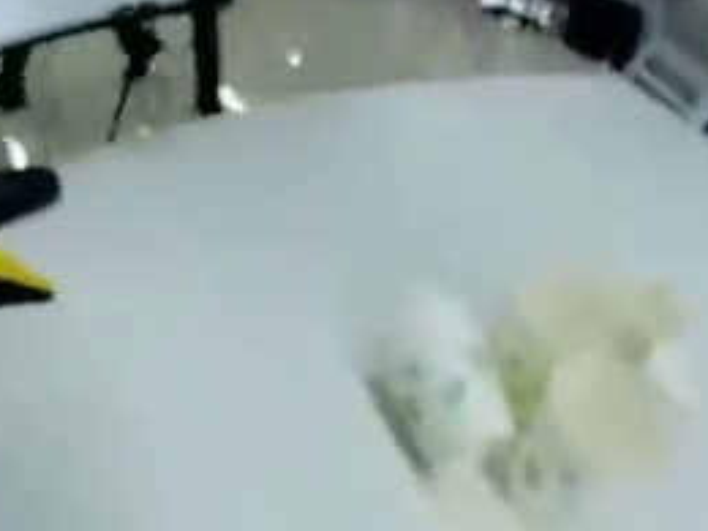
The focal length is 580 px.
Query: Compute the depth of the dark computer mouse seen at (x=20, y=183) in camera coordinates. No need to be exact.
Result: The dark computer mouse seen at (x=20, y=183) sits 46cm from the camera.
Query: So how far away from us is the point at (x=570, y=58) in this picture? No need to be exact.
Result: The scene depth at the point at (x=570, y=58) is 411cm.
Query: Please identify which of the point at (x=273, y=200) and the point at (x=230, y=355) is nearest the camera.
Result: The point at (x=273, y=200) and the point at (x=230, y=355) differ in depth, and the closer of them is the point at (x=230, y=355).
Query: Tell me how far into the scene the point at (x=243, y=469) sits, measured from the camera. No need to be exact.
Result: By my estimate, the point at (x=243, y=469) is 30cm from the camera.
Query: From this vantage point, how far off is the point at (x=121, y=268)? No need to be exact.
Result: Looking through the camera, the point at (x=121, y=268) is about 41cm away.
